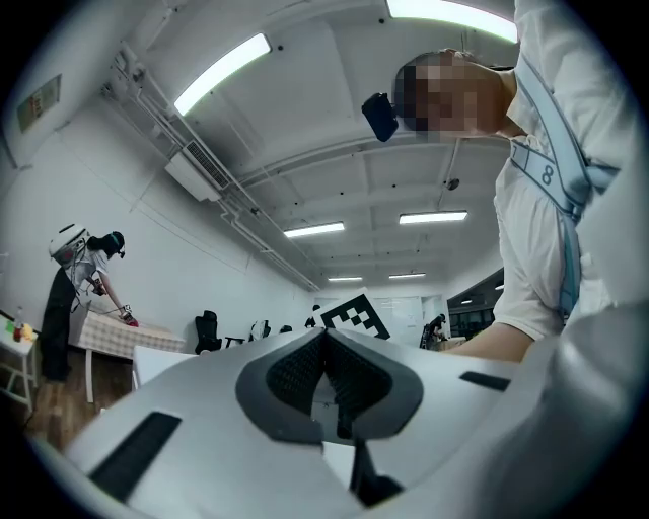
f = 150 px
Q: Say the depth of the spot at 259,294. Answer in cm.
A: approximately 377 centimeters
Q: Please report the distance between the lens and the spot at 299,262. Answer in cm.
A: approximately 556 centimeters
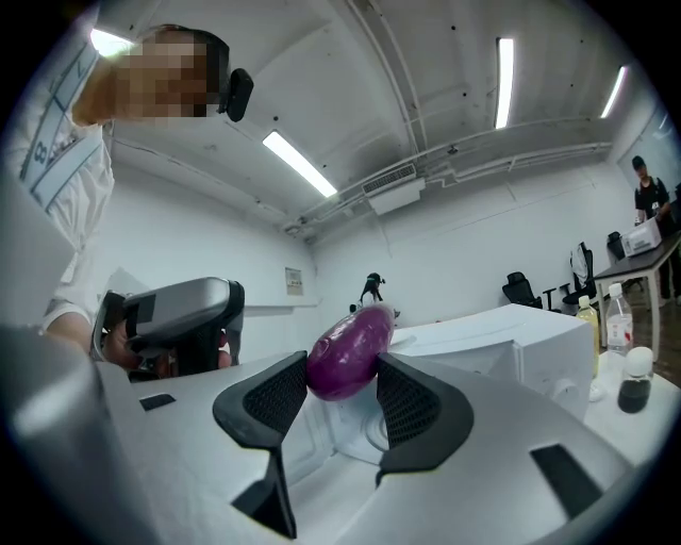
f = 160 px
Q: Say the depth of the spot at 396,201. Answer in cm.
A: approximately 262 centimeters
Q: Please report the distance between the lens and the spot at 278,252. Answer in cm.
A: approximately 290 centimeters
